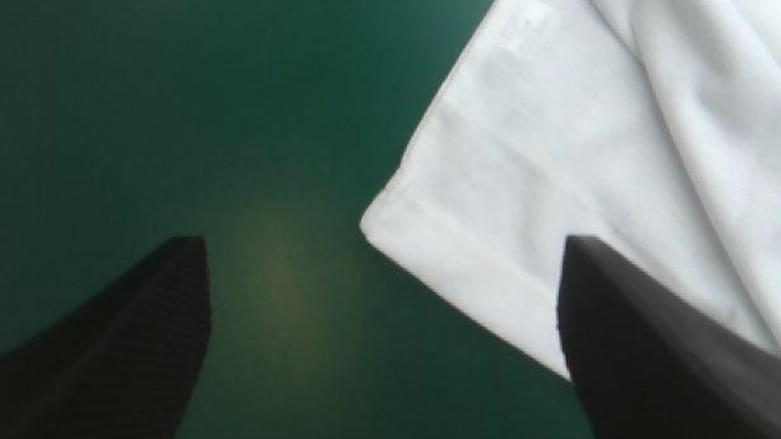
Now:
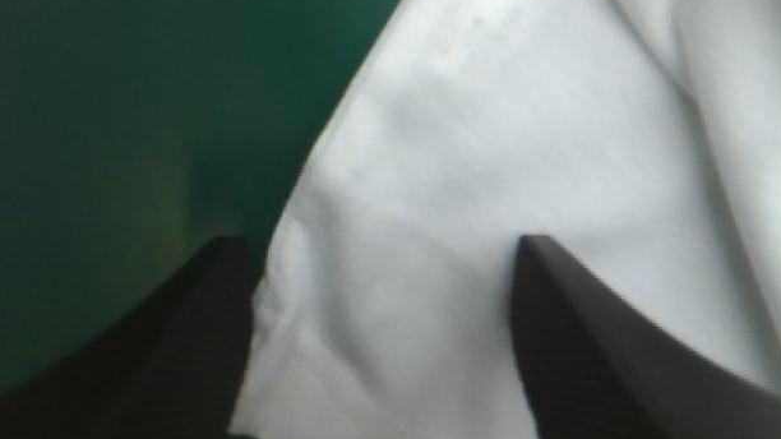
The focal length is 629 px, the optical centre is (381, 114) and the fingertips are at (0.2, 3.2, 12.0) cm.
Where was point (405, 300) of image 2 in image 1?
[486, 174]
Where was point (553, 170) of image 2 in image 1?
[570, 104]
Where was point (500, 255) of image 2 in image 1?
[542, 153]
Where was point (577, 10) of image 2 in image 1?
[580, 17]
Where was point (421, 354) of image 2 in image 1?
[495, 206]
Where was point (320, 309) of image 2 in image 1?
[435, 178]
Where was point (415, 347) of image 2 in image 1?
[491, 202]
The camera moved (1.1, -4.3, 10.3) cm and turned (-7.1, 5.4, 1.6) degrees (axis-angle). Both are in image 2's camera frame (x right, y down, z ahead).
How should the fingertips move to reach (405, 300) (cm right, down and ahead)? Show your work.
Same point in image 1: (486, 174)
Lens distortion: small
Corrected for the turn = (486, 174) rotated by (7.1, -5.4, -1.6) degrees = (426, 94)
Shift in y = 94 - 300 = -206 px
Pixels from centre = 94 - 114 = -20 px
Depth = (focal length * move down - pixels from centre * move ahead) / shift = (629 * (-4.3) - (-20) * 10.3) / (-206) = (-2704.7 - (-206)) / (-206) = -2498.7 / (-206) = 12.1 cm
Right of the camera = (x - centre x) * depth / focal length = (405 - 381) * 12.1 / 629 = 0.5 cm
Down from the camera = (y - centre y) * depth / focal length = (300 - 114) * 12.1 / 629 = 3.6 cm
Offset = (right, down, depth) - fingertips = (0.5, 3.6, 12.1) - (0.2, 3.2, 12.0) = (0.3, 0.4, 0.1) cm
Between the fingers? yes
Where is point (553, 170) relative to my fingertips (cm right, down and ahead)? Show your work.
Same point in image 1: (570, 104)
Lens distortion: small
Corrected for the turn = (570, 104) rotated by (7.1, -5.4, -1.6) degrees = (507, 22)
Shift in y = 22 - 170 = -148 px
Pixels from centre = 22 - 114 = -92 px
Depth = (focal length * move down - pixels from centre * move ahead) / shift = (629 * (-4.3) - (-92) * 10.3) / (-148) = (-2704.7 - (-947.6)) / (-148) = -1757.1 / (-148) = 11.9 cm
Right of the camera = (x - centre x) * depth / focal length = (553 - 381) * 11.9 / 629 = 3.3 cm
Down from the camera = (y - centre y) * depth / focal length = (170 - 114) * 11.9 / 629 = 1.1 cm
Offset = (right, down, depth) - fingertips = (3.3, 1.1, 11.9) - (0.2, 3.2, 12.0) = (3.1, -2.1, -0.1) cm
Between the fingers? no
